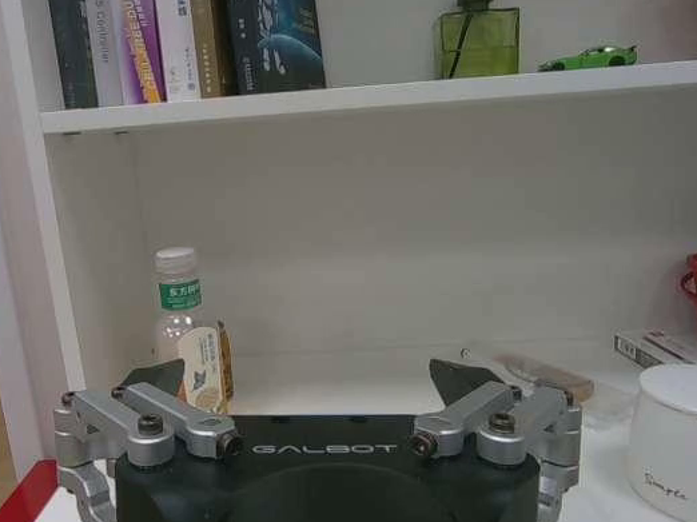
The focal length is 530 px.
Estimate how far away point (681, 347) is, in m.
0.632
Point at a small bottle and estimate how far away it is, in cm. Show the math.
Location: (476, 35)
Endpoints: (435, 31), (518, 31)
Size in the image = 518 - 435 = 83 px
Physical size ≈ 9.4 cm
Distance = focal length * physical size / size in the image = 530 * 9.4 / 83 = 60.0 cm
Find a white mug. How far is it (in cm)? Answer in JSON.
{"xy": [666, 465], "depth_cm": 39.8}
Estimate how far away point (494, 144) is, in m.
0.678
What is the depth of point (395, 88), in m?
0.393
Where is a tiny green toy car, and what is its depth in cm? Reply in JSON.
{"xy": [604, 55], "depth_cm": 48.5}
